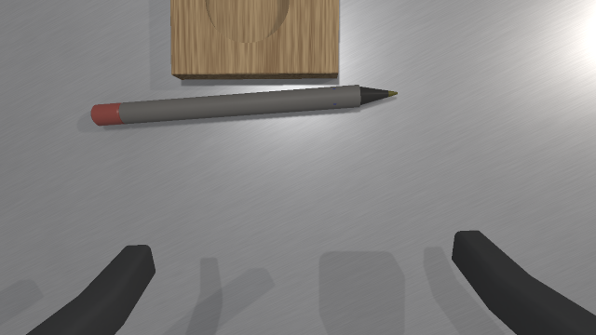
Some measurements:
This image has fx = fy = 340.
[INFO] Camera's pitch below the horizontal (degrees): 86
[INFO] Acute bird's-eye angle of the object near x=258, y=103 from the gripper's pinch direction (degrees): 1
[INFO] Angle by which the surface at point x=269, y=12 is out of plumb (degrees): 90
